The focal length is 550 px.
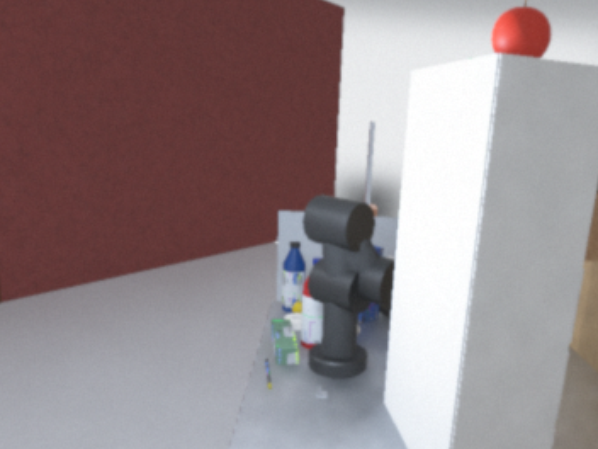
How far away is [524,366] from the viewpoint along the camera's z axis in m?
0.693

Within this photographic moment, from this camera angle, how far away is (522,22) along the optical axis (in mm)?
662

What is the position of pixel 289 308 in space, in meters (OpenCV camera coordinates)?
(-0.025, 0.234, 1.534)

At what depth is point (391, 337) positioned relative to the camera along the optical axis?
1.003 meters

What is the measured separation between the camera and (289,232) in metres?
1.898

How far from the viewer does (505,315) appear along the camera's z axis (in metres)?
0.675

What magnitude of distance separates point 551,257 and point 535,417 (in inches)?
9.11

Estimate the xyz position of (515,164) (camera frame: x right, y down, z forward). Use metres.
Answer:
(0.256, -0.072, 0.638)

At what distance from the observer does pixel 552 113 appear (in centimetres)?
63.1

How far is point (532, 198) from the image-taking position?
64.9cm

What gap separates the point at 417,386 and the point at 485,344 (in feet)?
0.675

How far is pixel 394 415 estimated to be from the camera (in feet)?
3.170

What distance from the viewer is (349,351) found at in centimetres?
116.0

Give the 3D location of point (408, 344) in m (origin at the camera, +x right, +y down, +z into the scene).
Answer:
(0.181, 0.201, 0.900)
